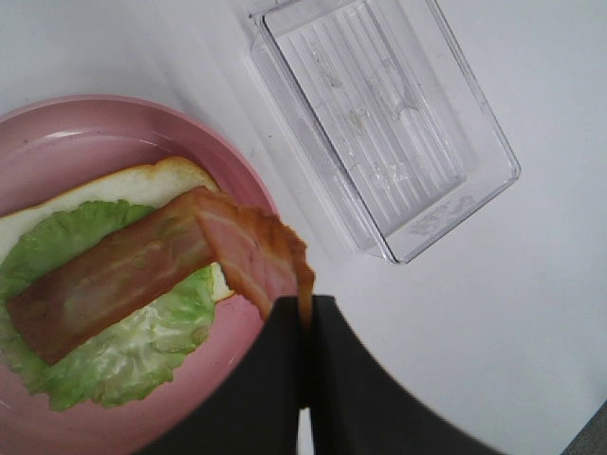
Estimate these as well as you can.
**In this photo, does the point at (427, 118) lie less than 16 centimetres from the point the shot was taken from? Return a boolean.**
False

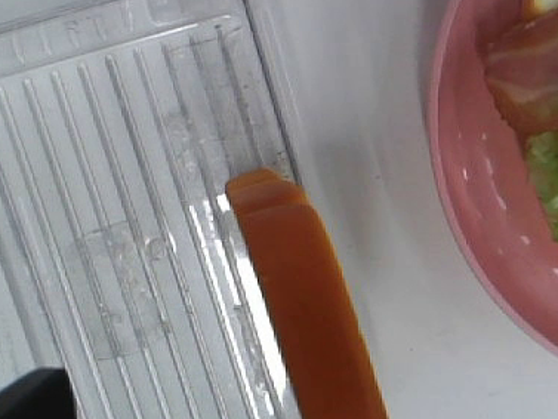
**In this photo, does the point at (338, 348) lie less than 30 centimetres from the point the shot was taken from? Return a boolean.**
True

